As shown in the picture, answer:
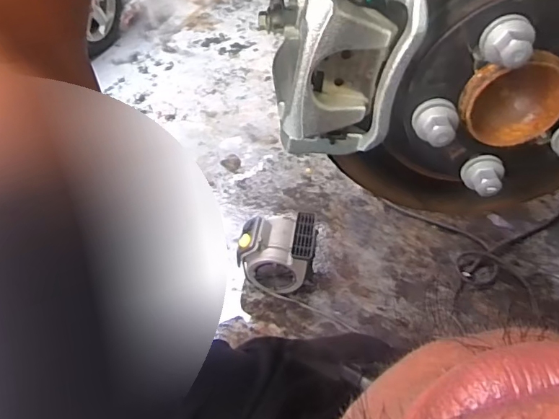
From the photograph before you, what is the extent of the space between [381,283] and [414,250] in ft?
0.779

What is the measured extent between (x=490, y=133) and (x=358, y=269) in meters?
1.736

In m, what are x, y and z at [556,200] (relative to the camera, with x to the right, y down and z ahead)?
(1.331, -0.045, 2.277)

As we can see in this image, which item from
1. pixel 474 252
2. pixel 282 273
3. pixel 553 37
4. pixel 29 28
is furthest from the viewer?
pixel 474 252

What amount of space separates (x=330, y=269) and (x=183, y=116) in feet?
4.617

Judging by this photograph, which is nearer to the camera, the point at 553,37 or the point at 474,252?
the point at 553,37

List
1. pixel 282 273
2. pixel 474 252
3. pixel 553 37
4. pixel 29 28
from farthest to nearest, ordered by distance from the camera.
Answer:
pixel 474 252 > pixel 282 273 > pixel 553 37 > pixel 29 28

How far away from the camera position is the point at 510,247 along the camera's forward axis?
215.8cm

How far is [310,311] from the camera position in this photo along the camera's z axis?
1.883 meters

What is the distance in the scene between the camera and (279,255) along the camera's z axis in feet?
5.953

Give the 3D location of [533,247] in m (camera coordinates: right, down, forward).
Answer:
(1.149, 0.173, 2.144)

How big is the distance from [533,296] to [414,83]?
1924 millimetres

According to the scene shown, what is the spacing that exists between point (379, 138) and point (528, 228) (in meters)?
2.190

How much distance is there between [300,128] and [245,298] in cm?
169.4

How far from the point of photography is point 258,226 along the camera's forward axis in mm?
1873

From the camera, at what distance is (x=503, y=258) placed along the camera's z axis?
2.048m

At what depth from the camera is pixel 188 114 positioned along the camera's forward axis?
2872 millimetres

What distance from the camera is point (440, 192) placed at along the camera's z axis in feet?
1.395

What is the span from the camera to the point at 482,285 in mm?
1978

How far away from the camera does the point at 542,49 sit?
0.298 m

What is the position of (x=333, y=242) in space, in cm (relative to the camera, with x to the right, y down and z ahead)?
(24.3, 14.9, 213.2)

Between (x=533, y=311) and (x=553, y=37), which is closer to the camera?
(x=553, y=37)

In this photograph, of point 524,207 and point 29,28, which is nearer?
point 29,28
